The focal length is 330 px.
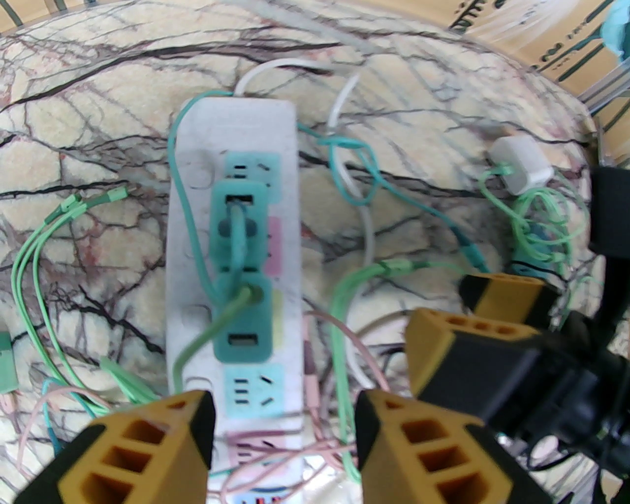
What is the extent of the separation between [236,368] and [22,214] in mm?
204

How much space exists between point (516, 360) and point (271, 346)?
0.12 meters

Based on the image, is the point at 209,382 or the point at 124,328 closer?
the point at 209,382

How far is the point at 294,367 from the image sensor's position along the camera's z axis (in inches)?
6.98

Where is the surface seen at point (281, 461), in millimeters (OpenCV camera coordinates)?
(-4, 127, 159)

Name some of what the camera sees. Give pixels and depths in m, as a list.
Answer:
- white charger cube (521, 165): 0.238 m
- white power strip (231, 128): 0.199 m

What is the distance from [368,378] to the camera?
0.21m

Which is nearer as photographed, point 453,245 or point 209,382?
point 209,382

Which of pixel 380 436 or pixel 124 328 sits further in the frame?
pixel 124 328

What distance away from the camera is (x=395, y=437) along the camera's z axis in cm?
6.1

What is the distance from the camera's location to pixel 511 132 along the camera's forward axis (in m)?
0.29

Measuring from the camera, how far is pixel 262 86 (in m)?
0.24

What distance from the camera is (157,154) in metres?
0.22

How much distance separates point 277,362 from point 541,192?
12.65 inches

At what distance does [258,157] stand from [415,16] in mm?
315

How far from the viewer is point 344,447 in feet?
0.56

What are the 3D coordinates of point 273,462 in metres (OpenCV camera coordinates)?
(-0.008, 0.128, 0.160)

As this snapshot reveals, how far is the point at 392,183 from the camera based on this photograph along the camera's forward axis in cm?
24.6
